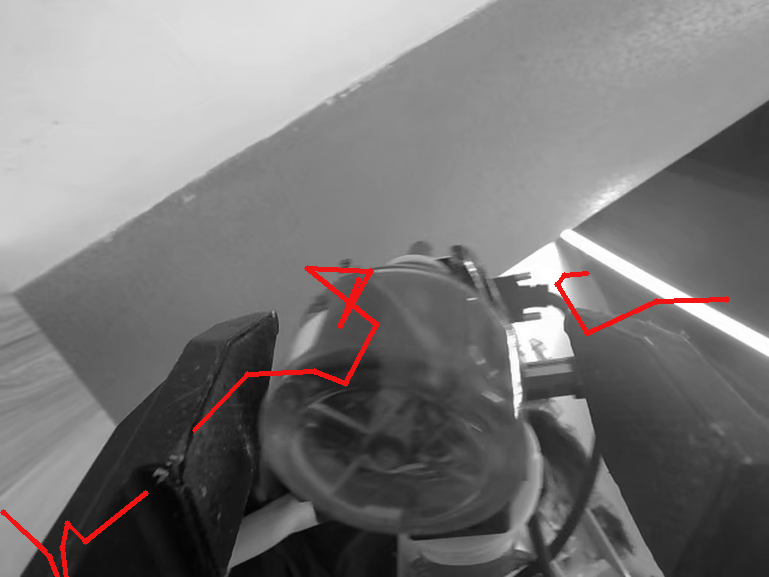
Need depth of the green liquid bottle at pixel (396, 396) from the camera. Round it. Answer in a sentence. From the lens, the green liquid bottle at pixel (396, 396) is about 3 in away.
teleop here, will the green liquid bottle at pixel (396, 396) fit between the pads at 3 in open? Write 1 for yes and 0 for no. 1
